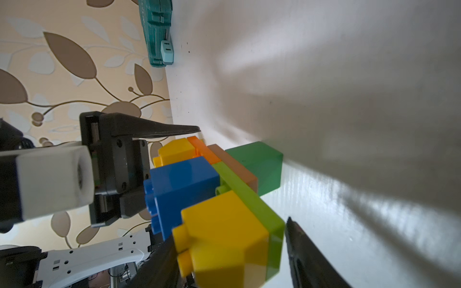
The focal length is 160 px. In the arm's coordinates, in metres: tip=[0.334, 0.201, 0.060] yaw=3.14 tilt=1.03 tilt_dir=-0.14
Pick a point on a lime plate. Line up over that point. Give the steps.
Lime plate: at (246, 197)
Going straight down, the gripper lands at: (299, 199)
Offset right in the image: about 0.005 m (measured in the arm's xy plane; from this camera angle, the point appears left of the landing spot)
Offset up in the image: about 0.025 m
Image right, in the arm's axes = (cos(yaw), sin(yaw)) = (cos(3.14), sin(3.14)) = (-1.000, 0.002)
Image up, in the arm's axes = (-sin(yaw), cos(yaw)) = (-0.002, -1.000)
Move = offset right * image right + offset up * image up = 0.005 * (-1.000, 0.002) + 0.025 * (-0.002, -1.000) = (-0.005, -0.025) m
New position = tip + move = (0.334, 0.201) + (-0.005, -0.025) = (0.329, 0.176) m
Length of the move = sqrt((-0.005)^2 + (-0.025)^2) = 0.025 m
Lined up to begin with (within 0.02 m)? 0.025 >= 0.02, so no
